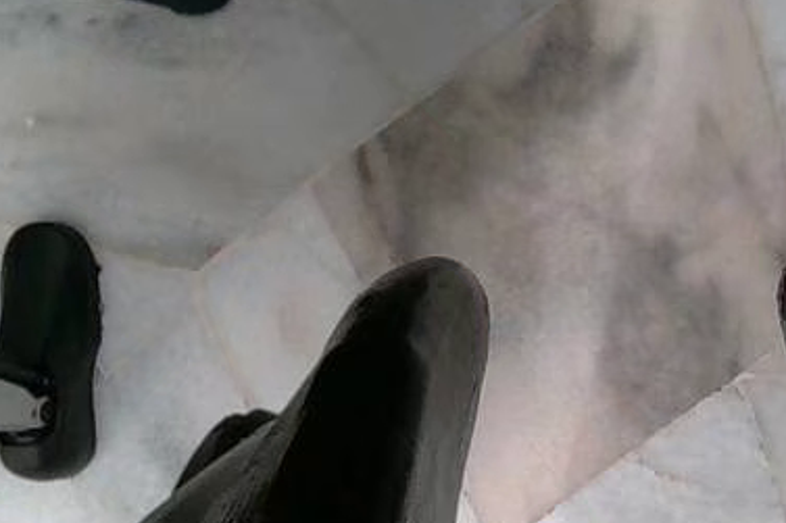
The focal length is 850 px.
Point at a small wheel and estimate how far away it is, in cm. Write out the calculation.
Pixel: (51, 271)
Endpoints: (40, 478), (54, 222)
Span in pixels = √((54 - 40)² + (478 - 222)²) = 256 px
True span ≈ 18.7 cm
Distance = focal length × true span / span in pixels = 850 × 18.7 / 256 = 62.1 cm
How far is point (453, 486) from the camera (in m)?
0.085
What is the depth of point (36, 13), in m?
0.619
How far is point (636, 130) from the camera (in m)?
0.640
